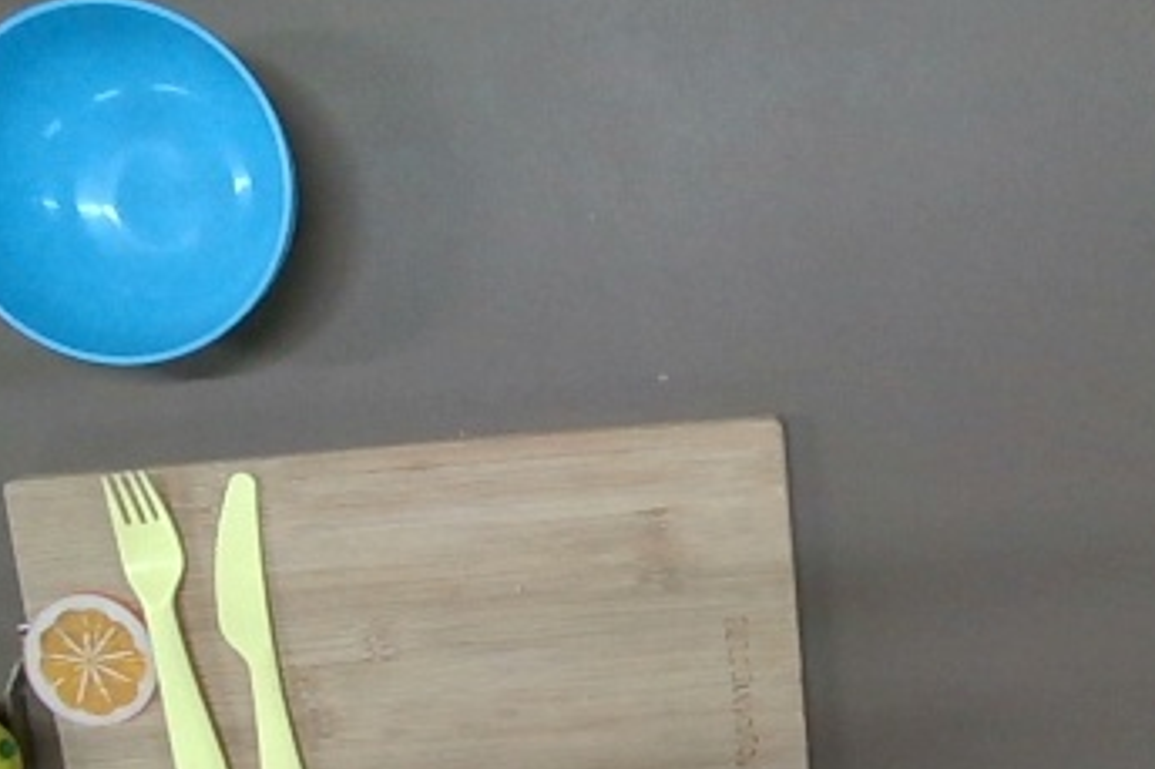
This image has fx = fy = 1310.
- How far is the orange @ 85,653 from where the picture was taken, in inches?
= 21.9
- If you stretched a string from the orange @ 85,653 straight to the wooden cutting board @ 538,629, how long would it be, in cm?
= 19.4
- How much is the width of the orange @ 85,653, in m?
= 0.054
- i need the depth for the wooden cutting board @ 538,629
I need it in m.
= 0.561
